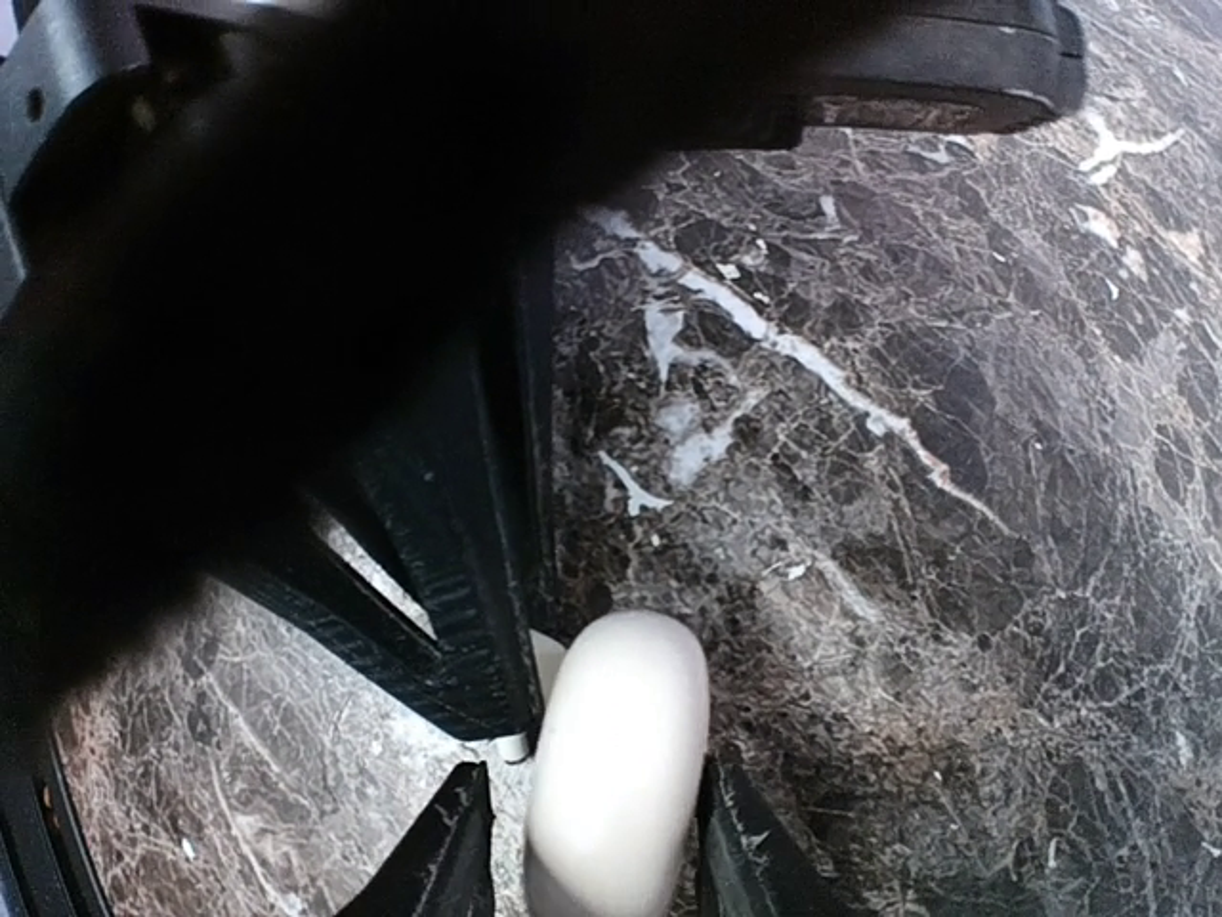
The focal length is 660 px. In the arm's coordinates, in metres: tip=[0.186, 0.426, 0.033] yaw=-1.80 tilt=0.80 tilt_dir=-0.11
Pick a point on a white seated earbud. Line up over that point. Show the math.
White seated earbud: pixel (625, 721)
Going straight down, the gripper lands at: (595, 792)
Error right in the picture ≈ 0.005 m
Error up in the picture ≈ 0.013 m
Picture right, in the arm's axes = (cos(yaw), sin(yaw)) = (cos(-1.80), sin(-1.80)) = (-0.227, -0.974)
Picture up, in the arm's axes = (-sin(yaw), cos(yaw)) = (0.974, -0.227)
Move = error right * picture right + error up * picture up = 0.005 * (-0.227, -0.974) + 0.013 * (0.974, -0.227) = (0.012, -0.008) m
New position = tip + move = (0.186, 0.426) + (0.012, -0.008) = (0.198, 0.418) m
Distance to move = sqrt(0.012^2 + (-0.008)^2) = 0.014 m
Lined up already (within 0.02 m)? 0.014 < 0.02, so yes
